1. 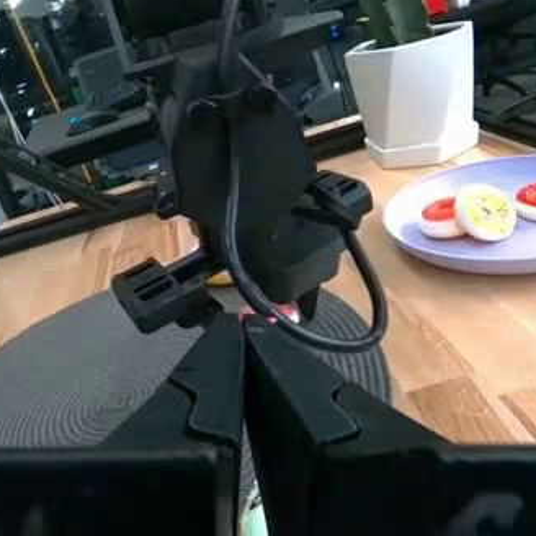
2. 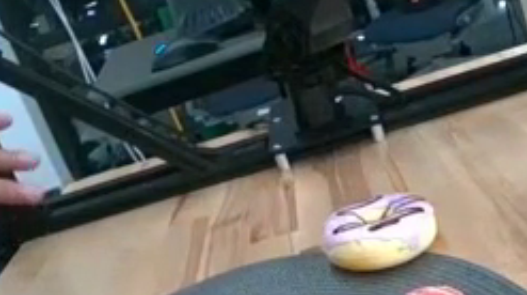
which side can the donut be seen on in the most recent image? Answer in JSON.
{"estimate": "right"}
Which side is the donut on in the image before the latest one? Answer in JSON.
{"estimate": "right"}
